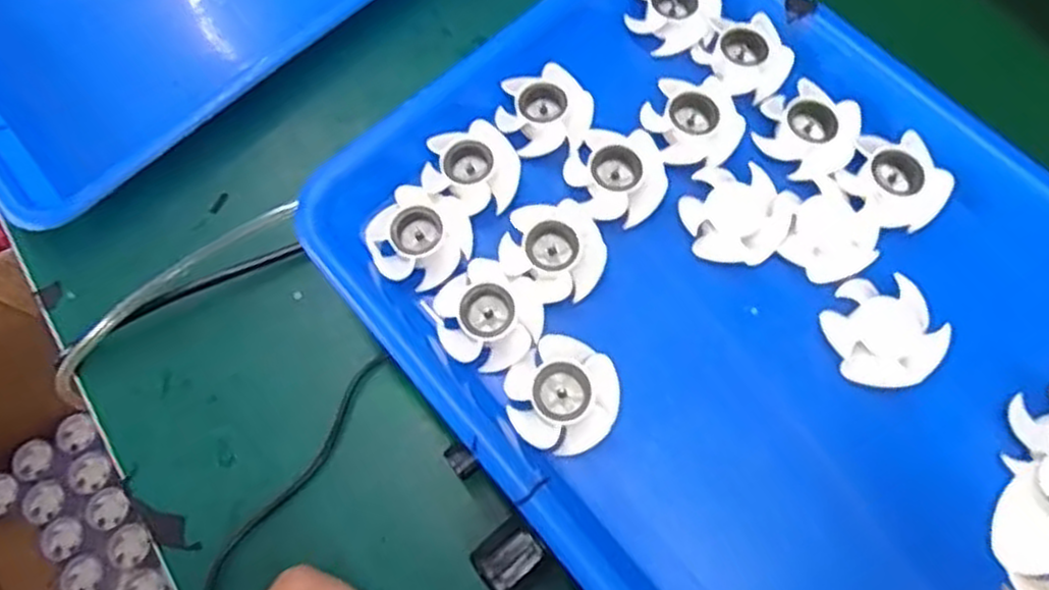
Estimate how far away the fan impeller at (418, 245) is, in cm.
33.7
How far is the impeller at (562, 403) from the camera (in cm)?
30.8
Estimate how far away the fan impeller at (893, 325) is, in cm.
31.3
